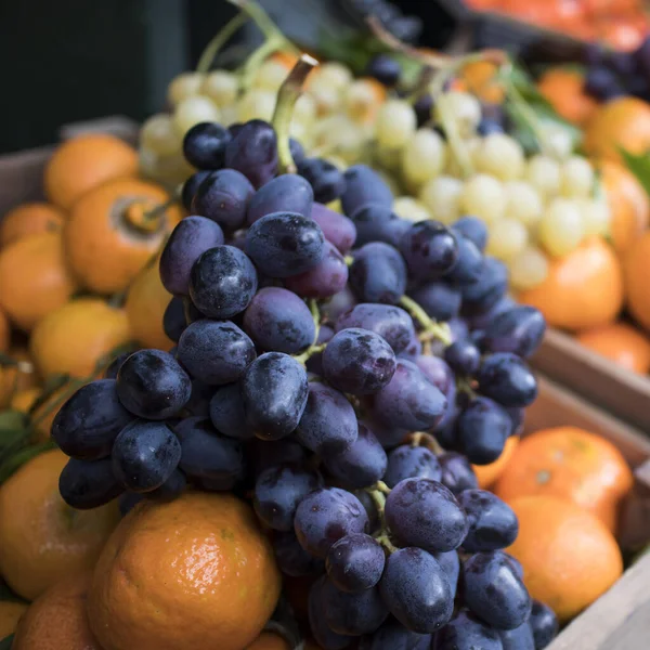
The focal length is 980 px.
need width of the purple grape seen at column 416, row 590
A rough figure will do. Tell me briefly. About 18 millimetres across.
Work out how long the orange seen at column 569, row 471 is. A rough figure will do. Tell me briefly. Around 52 millimetres long.
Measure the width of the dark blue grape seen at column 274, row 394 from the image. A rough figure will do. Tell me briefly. Roughly 18 millimetres.
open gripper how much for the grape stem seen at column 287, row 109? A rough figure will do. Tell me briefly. Roughly 6 millimetres.
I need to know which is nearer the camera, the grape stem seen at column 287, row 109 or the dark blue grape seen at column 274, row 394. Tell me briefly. That would be the dark blue grape.
